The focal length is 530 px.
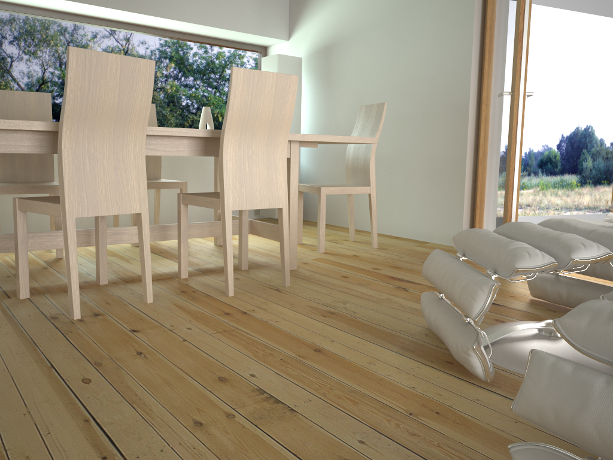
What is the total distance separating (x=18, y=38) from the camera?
14.0 ft

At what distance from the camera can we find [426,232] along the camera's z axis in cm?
409

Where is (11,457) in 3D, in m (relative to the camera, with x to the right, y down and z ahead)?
(-0.62, 0.51, 1.12)

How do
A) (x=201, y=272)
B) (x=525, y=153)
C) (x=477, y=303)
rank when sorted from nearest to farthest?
(x=477, y=303) → (x=201, y=272) → (x=525, y=153)

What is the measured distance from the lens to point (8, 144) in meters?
2.13

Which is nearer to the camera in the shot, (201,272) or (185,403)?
(185,403)

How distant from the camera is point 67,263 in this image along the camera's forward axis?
203 cm

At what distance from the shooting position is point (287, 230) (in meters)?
2.61

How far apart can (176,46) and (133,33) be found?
0.42 m

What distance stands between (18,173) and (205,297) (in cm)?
181

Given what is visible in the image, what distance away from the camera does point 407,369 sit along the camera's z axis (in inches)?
63.8

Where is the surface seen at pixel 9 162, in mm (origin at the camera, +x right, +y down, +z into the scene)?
(-1868, -324, 3342)

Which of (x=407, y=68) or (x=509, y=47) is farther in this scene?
(x=407, y=68)

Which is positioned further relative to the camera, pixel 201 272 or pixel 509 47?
pixel 509 47

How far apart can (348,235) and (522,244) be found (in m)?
2.76

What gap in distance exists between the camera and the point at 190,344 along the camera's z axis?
70.9 inches

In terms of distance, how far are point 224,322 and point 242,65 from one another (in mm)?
4041

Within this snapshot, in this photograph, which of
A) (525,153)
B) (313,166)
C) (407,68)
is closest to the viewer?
(407,68)

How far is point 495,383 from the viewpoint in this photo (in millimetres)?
1540

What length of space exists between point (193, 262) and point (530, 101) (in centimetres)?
2000

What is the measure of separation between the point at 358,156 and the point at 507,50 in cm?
118

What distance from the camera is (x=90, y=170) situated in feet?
6.81

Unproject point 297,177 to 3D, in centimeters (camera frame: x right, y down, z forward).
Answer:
(-5, -20, 295)
